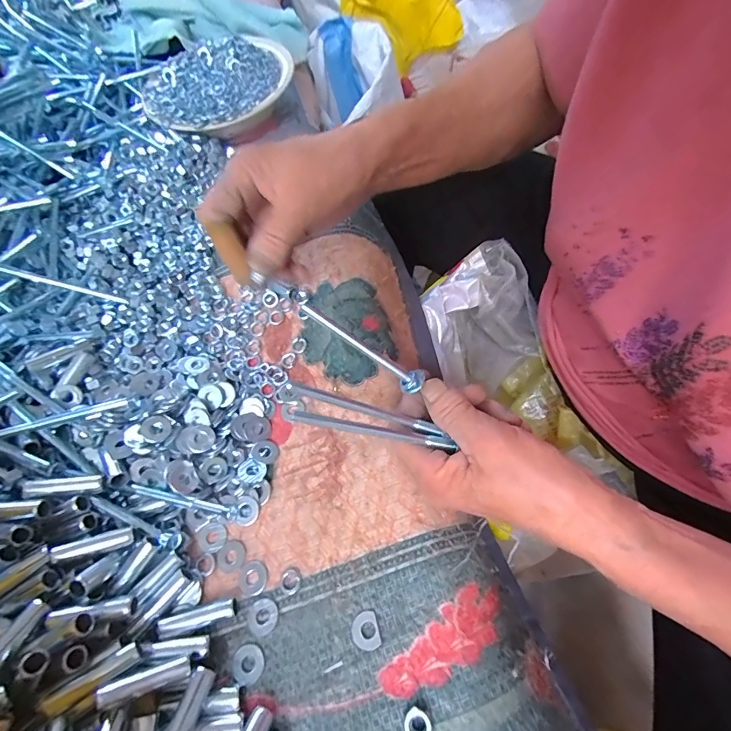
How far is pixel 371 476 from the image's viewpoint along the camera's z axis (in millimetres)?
260

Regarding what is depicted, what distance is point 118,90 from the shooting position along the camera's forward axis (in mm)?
509

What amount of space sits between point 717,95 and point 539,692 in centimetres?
30.9

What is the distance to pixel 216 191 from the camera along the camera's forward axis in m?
0.261

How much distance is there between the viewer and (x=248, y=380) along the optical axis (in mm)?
319

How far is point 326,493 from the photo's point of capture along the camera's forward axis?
266mm

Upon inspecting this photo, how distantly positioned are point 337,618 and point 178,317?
264 millimetres

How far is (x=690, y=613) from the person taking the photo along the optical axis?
0.182 m

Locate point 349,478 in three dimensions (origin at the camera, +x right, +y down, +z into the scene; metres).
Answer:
(-0.011, 0.074, 0.265)

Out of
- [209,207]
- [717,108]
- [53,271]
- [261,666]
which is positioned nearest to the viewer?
[717,108]

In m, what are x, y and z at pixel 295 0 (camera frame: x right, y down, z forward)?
(-0.176, -0.910, 1.046)

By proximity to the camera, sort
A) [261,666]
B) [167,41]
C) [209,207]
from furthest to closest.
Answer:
[167,41]
[209,207]
[261,666]

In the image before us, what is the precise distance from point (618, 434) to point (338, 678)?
25.3 cm

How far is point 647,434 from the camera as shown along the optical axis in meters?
0.289

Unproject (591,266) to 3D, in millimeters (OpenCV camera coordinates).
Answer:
(145, -64, 263)

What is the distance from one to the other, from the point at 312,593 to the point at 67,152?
480 mm

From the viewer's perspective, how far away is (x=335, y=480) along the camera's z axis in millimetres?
269

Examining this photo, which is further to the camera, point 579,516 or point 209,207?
point 209,207

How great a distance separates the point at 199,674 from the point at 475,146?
15.74 inches

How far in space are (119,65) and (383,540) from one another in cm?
63.1

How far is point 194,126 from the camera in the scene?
440 mm

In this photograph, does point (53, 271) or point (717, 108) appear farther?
point (53, 271)
